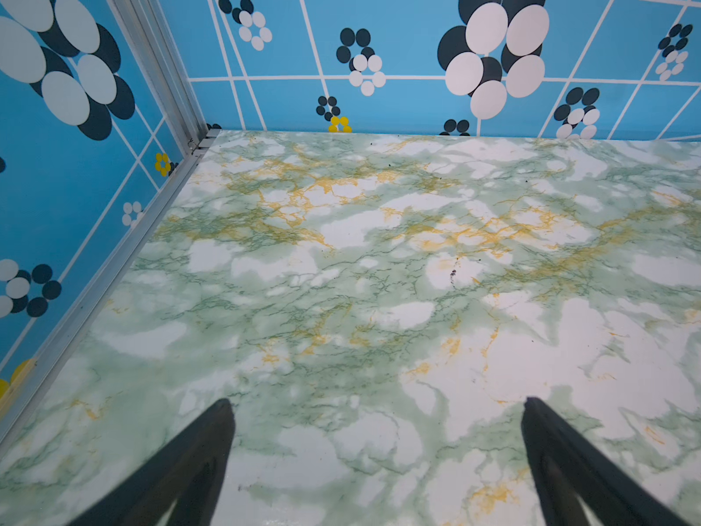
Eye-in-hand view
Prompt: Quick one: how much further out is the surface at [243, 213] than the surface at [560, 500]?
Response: The depth of the surface at [243, 213] exceeds that of the surface at [560, 500] by 27.7 cm.

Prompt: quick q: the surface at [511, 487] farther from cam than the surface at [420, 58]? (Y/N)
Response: N

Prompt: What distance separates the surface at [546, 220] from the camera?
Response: By my estimate, the surface at [546, 220] is 32.7 cm from the camera.

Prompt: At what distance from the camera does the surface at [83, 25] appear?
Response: The surface at [83, 25] lies at roughly 32.3 cm from the camera.

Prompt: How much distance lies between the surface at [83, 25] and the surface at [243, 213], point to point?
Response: The straight-line distance between the surface at [83, 25] and the surface at [243, 213] is 24.3 cm.

